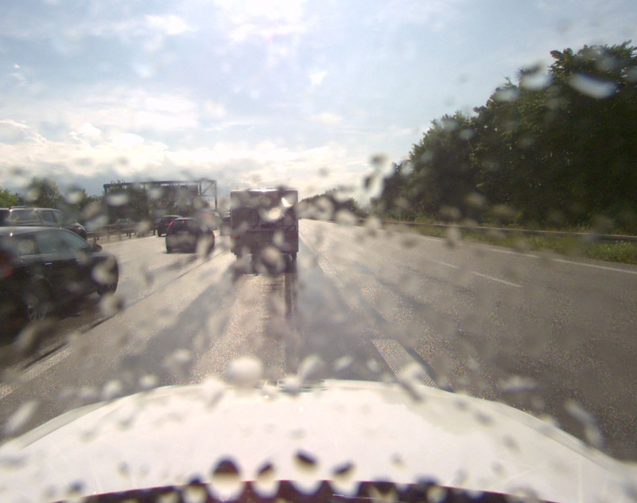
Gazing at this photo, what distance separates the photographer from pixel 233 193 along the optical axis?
1368cm

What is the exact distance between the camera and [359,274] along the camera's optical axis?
441 inches

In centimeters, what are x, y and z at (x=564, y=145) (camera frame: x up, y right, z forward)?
(516, 1190, 2245)

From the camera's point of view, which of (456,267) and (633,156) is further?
(633,156)

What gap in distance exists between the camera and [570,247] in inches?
671

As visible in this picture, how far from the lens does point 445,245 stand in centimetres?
2196

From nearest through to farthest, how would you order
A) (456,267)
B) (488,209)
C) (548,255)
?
(456,267) < (548,255) < (488,209)

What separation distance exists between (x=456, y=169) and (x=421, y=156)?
10.7ft

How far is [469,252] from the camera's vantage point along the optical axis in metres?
17.8

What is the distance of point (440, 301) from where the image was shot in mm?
7918

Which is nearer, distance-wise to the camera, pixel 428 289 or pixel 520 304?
pixel 520 304

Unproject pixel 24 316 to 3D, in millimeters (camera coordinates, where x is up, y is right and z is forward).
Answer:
(-843, -3863, 5637)

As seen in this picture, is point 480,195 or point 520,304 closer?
point 520,304

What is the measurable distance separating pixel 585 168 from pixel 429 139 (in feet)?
59.4

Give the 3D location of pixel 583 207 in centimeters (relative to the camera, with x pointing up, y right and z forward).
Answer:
(204, 1187, 2113)

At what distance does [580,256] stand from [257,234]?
36.4ft

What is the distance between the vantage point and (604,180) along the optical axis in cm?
2010

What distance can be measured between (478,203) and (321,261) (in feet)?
71.6

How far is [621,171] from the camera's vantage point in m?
19.9

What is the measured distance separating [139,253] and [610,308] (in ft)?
54.5

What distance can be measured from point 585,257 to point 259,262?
1072cm

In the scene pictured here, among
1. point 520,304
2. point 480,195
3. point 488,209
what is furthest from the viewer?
point 480,195

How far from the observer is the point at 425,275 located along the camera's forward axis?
11303 millimetres
